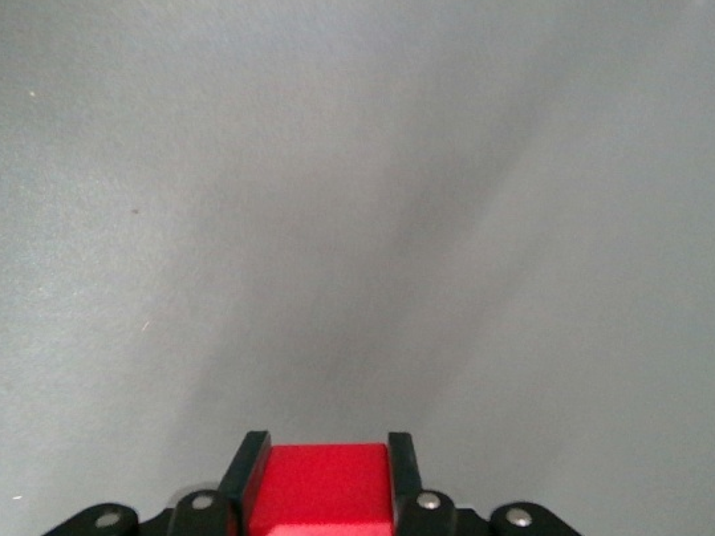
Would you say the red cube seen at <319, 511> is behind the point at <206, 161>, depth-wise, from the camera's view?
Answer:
No
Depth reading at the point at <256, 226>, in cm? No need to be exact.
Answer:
25
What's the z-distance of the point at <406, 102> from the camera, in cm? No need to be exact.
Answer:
24
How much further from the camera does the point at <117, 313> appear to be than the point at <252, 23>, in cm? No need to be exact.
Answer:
3
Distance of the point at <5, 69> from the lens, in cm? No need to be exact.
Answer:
21
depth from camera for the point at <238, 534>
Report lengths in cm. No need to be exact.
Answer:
12
